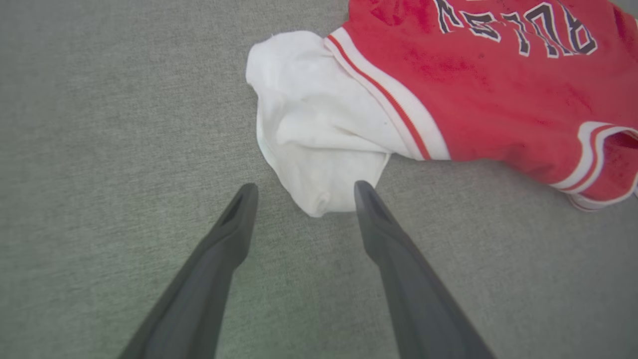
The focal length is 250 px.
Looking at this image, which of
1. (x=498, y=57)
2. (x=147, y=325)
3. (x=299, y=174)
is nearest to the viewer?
(x=147, y=325)

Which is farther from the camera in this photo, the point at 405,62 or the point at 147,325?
the point at 405,62

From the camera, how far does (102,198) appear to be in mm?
124

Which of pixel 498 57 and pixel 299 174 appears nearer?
pixel 299 174

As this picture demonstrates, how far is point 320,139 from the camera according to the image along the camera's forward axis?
133 millimetres

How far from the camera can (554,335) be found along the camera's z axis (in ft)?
0.451

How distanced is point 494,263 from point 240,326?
14.5cm

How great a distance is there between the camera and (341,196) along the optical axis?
13.3cm

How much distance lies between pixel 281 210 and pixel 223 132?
58 mm

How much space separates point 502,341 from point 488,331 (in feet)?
0.037

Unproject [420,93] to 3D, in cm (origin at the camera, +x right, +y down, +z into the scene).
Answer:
(5.8, -4.4, 13.6)

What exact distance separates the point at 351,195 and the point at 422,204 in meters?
0.044

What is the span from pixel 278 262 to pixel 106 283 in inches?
3.28

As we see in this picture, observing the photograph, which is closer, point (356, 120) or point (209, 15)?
point (356, 120)

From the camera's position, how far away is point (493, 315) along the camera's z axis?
0.439 ft

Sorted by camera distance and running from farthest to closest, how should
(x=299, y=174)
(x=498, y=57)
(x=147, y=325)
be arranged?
(x=498, y=57) → (x=299, y=174) → (x=147, y=325)

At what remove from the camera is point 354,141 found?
0.136 metres

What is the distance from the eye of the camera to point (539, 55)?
0.575 feet

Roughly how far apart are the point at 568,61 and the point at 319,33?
0.652ft

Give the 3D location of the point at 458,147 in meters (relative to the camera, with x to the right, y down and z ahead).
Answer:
(0.078, -0.014, 0.132)

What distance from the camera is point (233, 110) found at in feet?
0.480

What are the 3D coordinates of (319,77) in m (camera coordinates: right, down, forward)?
(0.001, -0.054, 0.137)

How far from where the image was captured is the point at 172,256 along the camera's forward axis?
12.0 cm
